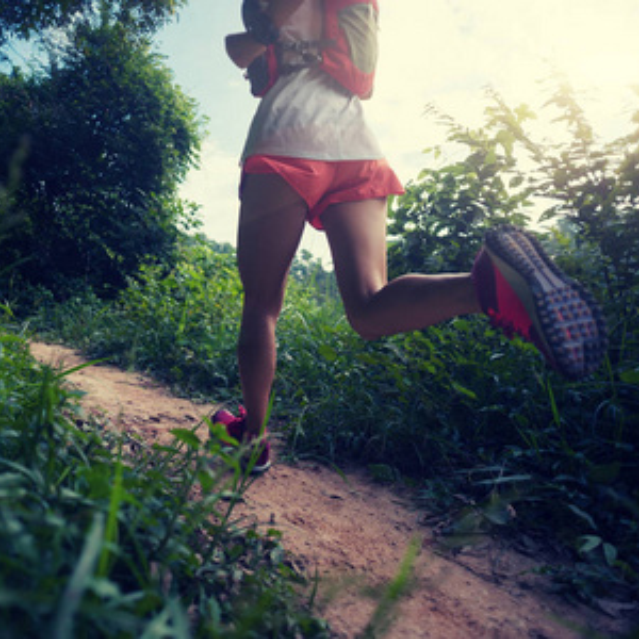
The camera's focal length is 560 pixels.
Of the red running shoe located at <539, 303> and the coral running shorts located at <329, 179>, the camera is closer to the red running shoe.
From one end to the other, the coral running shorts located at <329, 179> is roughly 12.6 in.
